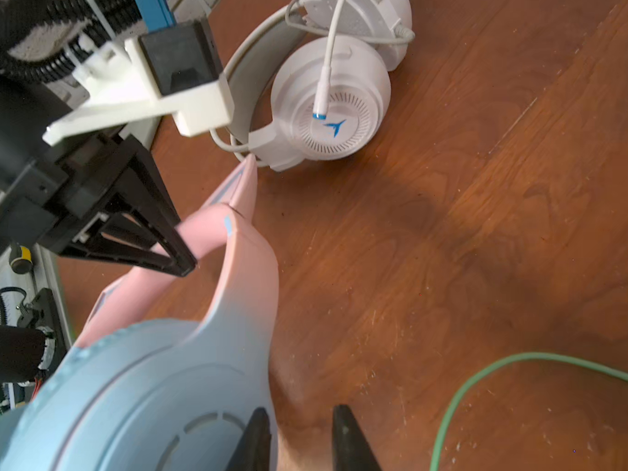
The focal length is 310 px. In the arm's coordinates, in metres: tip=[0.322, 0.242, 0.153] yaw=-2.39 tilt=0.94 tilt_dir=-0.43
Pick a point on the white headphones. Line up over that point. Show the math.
White headphones: at (326, 88)
Spot straight below the gripper: (392, 397)
Gap right in the image ~ -0.003 m
Gap up in the image ~ 0.177 m
Image right, in the arm's axes = (cos(yaw), sin(yaw)) = (cos(-2.39), sin(-2.39)) = (-0.731, -0.683)
Image up, in the arm's axes = (-sin(yaw), cos(yaw)) = (0.683, -0.731)
Move = gap right * image right + gap up * image up = -0.003 * (-0.731, -0.683) + 0.177 * (0.683, -0.731) = (0.123, -0.127) m
Target = tip + move = (0.322, 0.242) + (0.123, -0.127) = (0.445, 0.115) m
Distance to move = sqrt(0.123**2 + (-0.127)**2) = 0.177 m
Lined up already (within 0.02 m)? 0.177 >= 0.02, so no
